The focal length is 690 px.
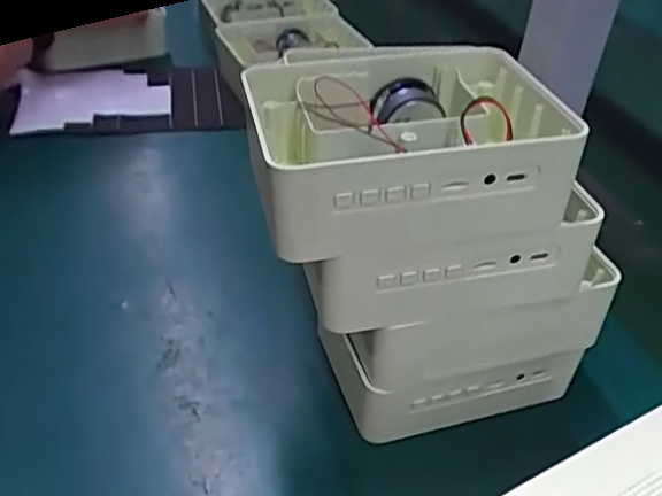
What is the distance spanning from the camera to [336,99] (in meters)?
0.348

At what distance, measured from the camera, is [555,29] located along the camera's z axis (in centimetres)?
43.6

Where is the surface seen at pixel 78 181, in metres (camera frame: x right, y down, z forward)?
(-0.229, -0.060, 0.630)

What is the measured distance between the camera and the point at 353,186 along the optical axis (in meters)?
0.281

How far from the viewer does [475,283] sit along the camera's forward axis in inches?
13.14

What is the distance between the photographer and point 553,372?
0.408 metres

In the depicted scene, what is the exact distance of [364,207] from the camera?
0.292 metres

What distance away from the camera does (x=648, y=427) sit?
0.283 meters

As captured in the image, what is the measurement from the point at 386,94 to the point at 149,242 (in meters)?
0.261

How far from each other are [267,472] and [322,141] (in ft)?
0.628

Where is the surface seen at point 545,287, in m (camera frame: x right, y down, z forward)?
(0.108, 0.020, 0.351)

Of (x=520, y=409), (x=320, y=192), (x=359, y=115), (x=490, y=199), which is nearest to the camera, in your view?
(x=320, y=192)

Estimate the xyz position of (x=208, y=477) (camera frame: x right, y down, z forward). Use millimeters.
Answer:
(-67, 126, 381)

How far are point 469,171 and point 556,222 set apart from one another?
5.8cm

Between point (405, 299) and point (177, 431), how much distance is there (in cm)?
16.9

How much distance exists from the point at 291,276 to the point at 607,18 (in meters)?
0.263

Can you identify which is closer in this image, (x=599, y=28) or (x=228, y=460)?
(x=228, y=460)

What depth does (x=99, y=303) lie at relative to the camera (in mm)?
494

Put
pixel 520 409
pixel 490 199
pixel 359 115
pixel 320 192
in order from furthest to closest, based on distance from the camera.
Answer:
1. pixel 520 409
2. pixel 359 115
3. pixel 490 199
4. pixel 320 192

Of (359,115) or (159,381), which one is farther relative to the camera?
(159,381)

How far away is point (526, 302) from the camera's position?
0.354m
